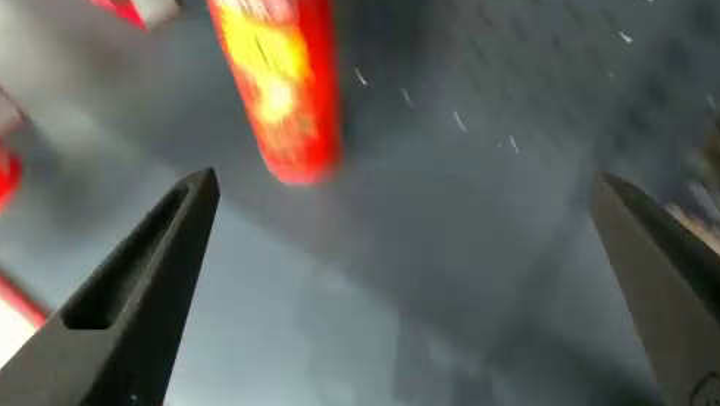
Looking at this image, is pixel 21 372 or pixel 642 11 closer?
pixel 21 372

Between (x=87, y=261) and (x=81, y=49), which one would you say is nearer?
(x=87, y=261)

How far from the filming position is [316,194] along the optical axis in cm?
39.0

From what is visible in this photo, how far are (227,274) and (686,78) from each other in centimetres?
32.7

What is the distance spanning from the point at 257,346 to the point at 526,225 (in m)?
0.217

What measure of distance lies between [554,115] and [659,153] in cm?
7.4

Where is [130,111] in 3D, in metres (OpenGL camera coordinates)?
(-0.215, 0.086, -0.454)

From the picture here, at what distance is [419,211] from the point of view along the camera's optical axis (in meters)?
0.379

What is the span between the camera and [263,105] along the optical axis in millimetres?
325

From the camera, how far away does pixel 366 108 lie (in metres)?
0.436

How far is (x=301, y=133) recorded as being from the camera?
1.136 ft

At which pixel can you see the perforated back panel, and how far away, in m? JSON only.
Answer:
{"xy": [610, 24], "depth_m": 0.277}

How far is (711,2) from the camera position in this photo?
0.243m

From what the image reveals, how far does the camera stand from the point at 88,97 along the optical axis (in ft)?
1.530

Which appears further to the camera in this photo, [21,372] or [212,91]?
[212,91]

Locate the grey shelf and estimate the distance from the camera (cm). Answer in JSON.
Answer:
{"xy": [390, 302], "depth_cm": 34.0}

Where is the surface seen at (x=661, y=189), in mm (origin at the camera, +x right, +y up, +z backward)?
(204, 9, -318)

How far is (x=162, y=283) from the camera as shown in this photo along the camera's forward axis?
0.290 ft

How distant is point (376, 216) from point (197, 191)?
273 mm
